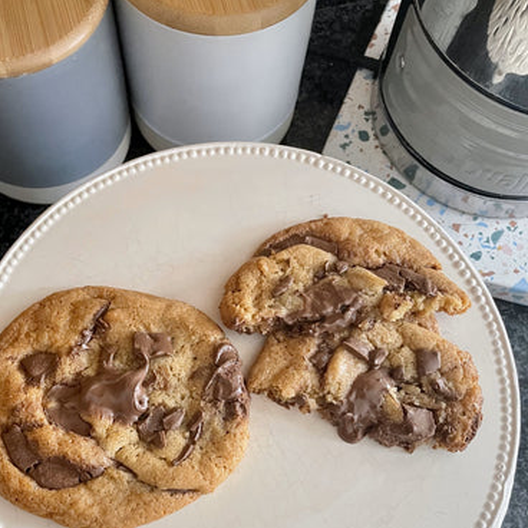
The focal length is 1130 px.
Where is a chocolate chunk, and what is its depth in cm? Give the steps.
Location: (99, 398)
Opposite edges: (46, 412), (144, 386)
Size in the image = sqrt((144 - 46)**2 + (412 - 386)**2) = 101 px
Physical size ~ 4.2 cm
Distance = focal length * physical size / size in the image = 1130 * 4.2 / 101 = 47.0 cm
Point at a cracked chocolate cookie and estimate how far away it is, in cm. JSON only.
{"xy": [109, 408], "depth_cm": 47.0}
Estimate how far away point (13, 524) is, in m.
0.476
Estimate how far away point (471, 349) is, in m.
0.503
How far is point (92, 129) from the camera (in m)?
0.570
